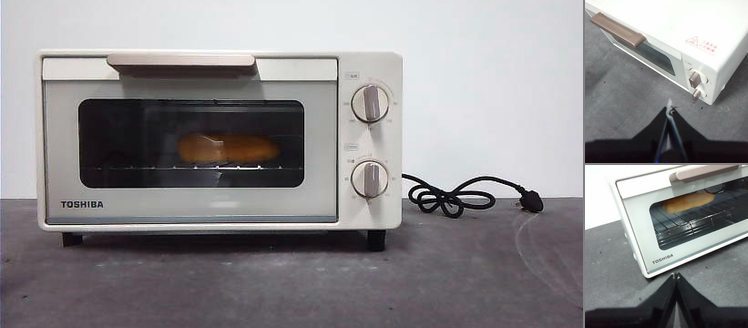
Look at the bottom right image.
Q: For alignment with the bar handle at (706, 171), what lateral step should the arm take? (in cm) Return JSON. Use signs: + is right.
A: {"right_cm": 4.0}
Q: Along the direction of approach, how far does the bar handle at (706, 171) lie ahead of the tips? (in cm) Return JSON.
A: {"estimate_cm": 13.2}
